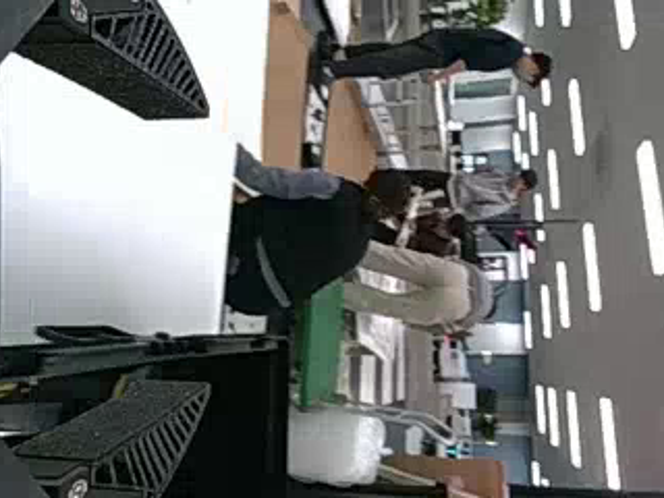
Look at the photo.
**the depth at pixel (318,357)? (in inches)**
Approx. 99.7 inches.

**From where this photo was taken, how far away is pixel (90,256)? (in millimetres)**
Approx. 430 millimetres.

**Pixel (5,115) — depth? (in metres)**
Approx. 0.363 metres.

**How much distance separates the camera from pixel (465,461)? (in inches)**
Approx. 109.1 inches.

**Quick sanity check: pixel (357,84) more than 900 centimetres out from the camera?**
Nope.

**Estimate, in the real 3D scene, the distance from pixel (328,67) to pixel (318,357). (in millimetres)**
Approx. 2247 millimetres.

